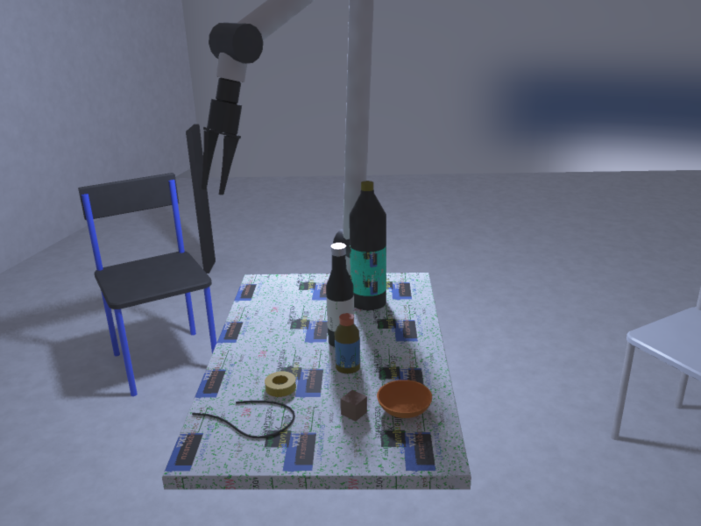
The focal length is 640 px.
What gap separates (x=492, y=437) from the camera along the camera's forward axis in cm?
250.9

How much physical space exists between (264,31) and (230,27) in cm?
7.3

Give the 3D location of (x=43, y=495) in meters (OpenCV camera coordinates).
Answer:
(-1.093, 0.828, 2.277)

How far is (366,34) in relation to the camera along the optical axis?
1455mm

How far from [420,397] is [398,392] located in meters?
0.04

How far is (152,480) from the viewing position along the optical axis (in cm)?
233.3

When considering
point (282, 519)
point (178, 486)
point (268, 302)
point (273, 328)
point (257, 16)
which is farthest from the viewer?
point (282, 519)

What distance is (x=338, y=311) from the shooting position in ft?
4.50

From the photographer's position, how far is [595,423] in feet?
8.42

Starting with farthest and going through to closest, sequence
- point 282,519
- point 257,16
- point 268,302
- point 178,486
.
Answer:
point 282,519 → point 268,302 → point 257,16 → point 178,486

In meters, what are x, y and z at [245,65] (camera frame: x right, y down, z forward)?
(-0.204, -0.384, 1.245)

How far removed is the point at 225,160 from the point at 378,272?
1.522ft

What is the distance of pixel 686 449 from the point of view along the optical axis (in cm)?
241.9

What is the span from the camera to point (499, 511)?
2.16 m

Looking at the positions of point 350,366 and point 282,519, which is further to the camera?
point 282,519

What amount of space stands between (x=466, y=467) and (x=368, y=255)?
589 millimetres

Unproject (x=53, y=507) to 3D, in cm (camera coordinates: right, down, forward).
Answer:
(-103.5, 84.9, 222.7)

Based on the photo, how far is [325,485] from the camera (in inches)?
41.61

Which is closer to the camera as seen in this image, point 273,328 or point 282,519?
point 273,328

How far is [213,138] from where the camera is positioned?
1.29 m

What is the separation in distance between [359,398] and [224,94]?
0.64 metres

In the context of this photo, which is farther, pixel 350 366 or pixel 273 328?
pixel 273 328

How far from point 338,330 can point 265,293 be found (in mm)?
424
